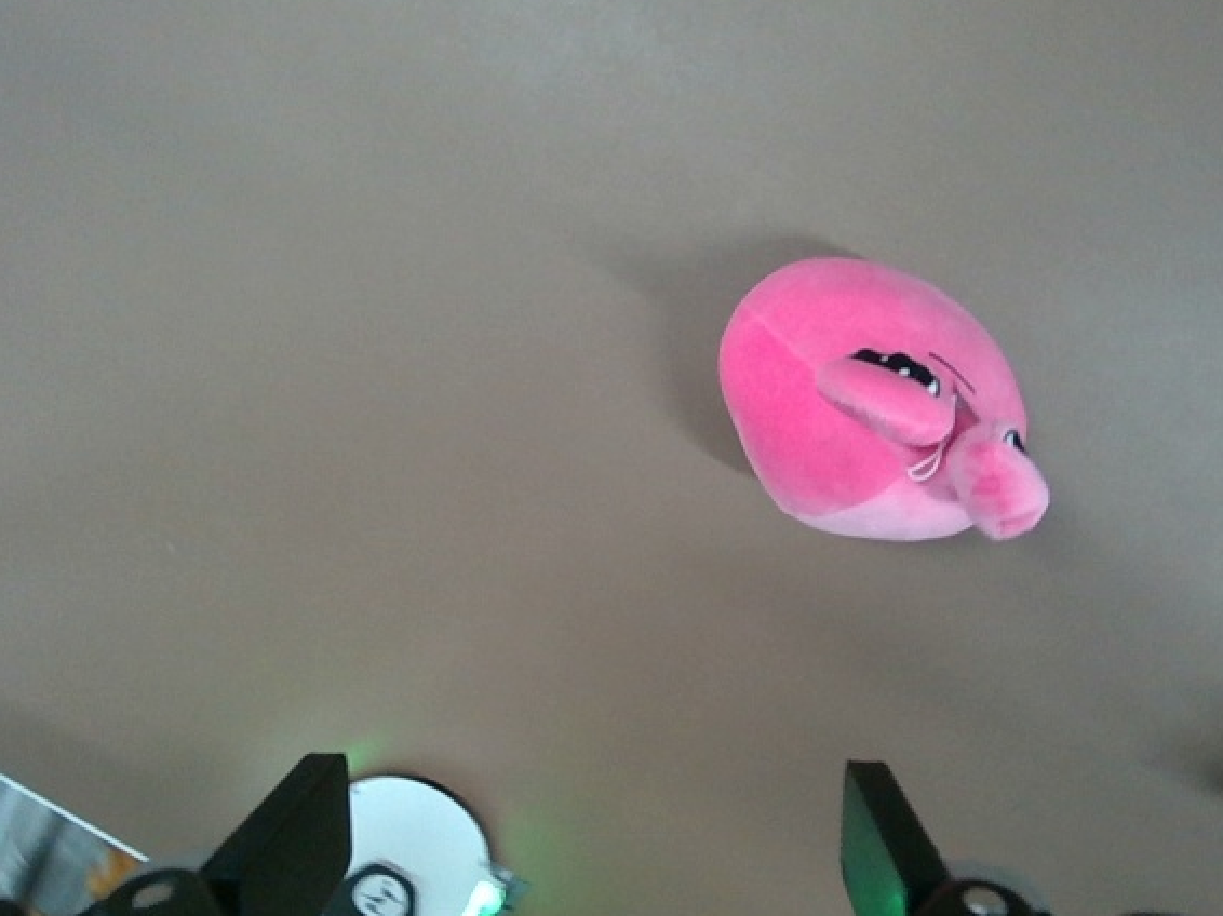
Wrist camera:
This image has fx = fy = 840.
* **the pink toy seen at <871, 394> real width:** 6.1 in
